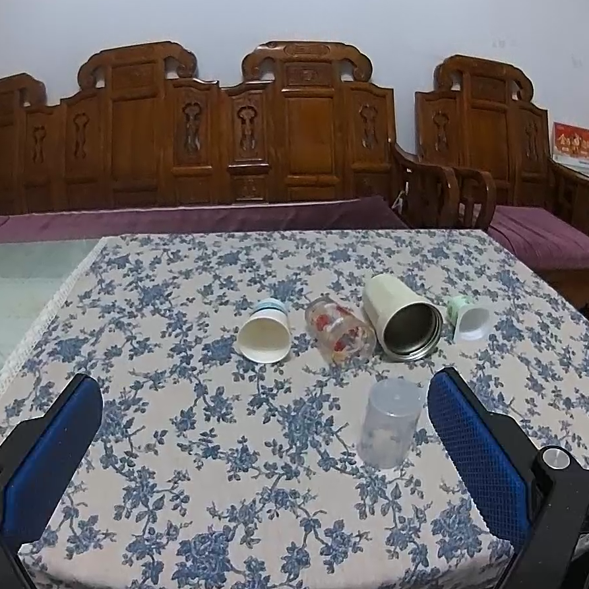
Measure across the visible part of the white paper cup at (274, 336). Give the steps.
Actual span ≈ 6.7 cm
Edges: (248, 318), (290, 347)
Span in pixels = √((290 − 248)² + (347 − 318)²) = 51 px
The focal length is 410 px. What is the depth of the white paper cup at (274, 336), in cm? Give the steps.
Depth = focal length × actual span / span in pixels = 410 × 6.7 / 51 = 53.9 cm
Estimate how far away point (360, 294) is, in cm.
69.8
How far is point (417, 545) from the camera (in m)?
0.278
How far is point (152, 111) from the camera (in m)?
1.523
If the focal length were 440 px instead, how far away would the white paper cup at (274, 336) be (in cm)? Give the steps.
Depth = focal length × actual span / span in pixels = 440 × 6.7 / 51 = 57.8 cm
